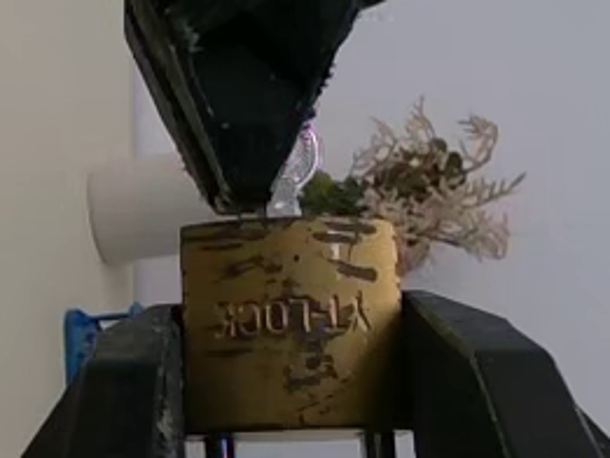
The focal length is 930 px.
What depth does the camera see the brass padlock seen at column 290, row 323 at? Measure in inches. Just the number.
=> 3.8
Now find how far the brass padlock seen at column 290, row 323 is from the spot at column 452, row 412. Measure in inches. Just the number.
=> 0.8
From the camera, how far is the spot at column 375, row 368? Measure in inches. Just the number.
=> 3.9
What's the distance from my viewpoint to the spot at column 153, row 24? Measure in inches. Just the number.
=> 4.1
Work out whether the spot at column 452, row 412 or the spot at column 99, row 155 is the more distant one.
=> spot at column 99, row 155
Give me the depth of the spot at column 391, row 185. Measure in inches. Just the number.
=> 27.1
Please compute the straight-line distance between the spot at column 118, row 445 and the spot at column 375, row 368. Measure in inches. Just the number.
=> 1.4
For this image, determine the depth of the spot at column 118, row 445. Measure in inches. Just the number.
=> 2.7
